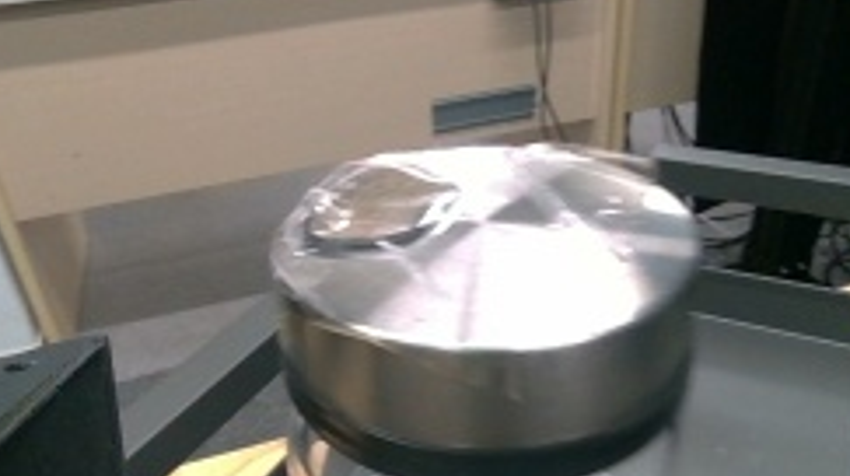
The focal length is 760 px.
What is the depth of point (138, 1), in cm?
126.8
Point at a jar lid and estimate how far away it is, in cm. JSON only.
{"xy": [484, 267], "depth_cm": 9.5}
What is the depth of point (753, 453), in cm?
22.4
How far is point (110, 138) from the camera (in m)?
1.37
